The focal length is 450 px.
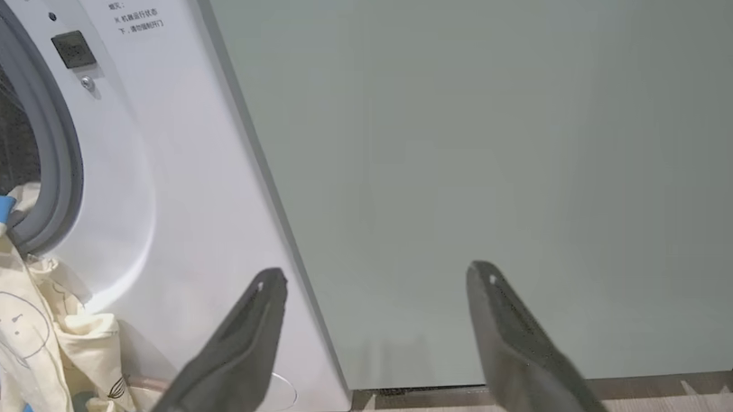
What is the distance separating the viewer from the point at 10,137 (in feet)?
1.23

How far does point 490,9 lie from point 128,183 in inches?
11.73

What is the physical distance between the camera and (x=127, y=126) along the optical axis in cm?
32.6

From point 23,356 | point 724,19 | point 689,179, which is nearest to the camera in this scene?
point 724,19

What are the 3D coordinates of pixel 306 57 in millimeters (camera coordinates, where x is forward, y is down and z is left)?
(269, -89, 36)

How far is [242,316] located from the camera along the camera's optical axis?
0.09 m

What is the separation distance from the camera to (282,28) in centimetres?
26.0

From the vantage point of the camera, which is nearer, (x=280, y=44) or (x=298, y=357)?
(x=280, y=44)

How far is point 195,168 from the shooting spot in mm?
324

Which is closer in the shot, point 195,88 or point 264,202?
point 195,88

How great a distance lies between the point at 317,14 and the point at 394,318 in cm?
27.2

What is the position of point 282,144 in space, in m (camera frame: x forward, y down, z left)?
(0.306, -0.041, 0.057)

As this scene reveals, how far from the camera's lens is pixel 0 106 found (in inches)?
13.85

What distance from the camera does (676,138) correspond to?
28.4 centimetres

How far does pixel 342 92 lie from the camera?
0.923 feet

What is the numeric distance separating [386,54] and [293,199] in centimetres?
12.9

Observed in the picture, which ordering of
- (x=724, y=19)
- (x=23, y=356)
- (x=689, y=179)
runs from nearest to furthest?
(x=724, y=19)
(x=689, y=179)
(x=23, y=356)

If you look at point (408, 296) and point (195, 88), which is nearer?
point (195, 88)

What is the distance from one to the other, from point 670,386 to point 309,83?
0.56 metres

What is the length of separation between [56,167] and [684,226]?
494 millimetres

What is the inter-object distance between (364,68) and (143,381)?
41.9 centimetres

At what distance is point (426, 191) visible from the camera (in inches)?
12.71

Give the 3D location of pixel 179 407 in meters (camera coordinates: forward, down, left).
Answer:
(0.066, 0.031, 0.028)
